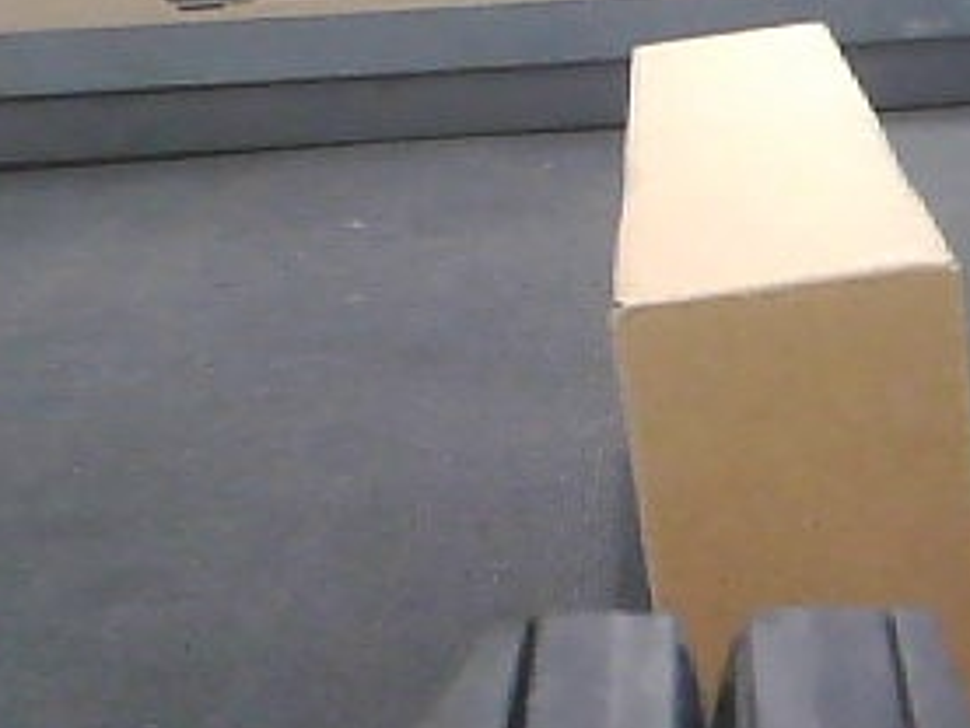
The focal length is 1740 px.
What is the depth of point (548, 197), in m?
0.875
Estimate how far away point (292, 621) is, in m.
0.481
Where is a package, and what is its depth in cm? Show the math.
Position in the image: (793, 292)
Endpoints: (629, 412), (966, 375)
Span in pixels = √((966 - 629)² + (412 - 375)²) = 339 px
True span ≈ 5.3 cm
Distance from the camera = focal length × true span / span in pixels = 1740 × 5.3 / 339 = 27.2 cm
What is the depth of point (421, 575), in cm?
50.1
